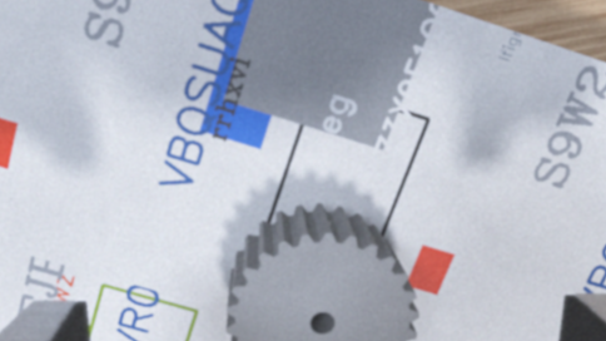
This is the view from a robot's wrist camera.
**Question:** Compute the distance along the gripper's forward axis from the finger tips to the book.
**Answer:** Something like 5.0 cm.

**Question:** Operator question: how far should I jog the arm left/right and up/down to center on the book?
**Answer:** Shift it 2.5 cm to the left and 3.2 cm up.

**Question:** I need to know whether the gear is less than 7 cm from the hand's fingertips.
**Answer:** Yes

**Question:** How big is the sideways gap from the hand to the point at <77, 265>, and which way?
**Answer:** It's 6.4 cm to the left.

**Question:** Camera distance of the point at <77, 265>?
**Answer:** Roughly 15.1 cm.

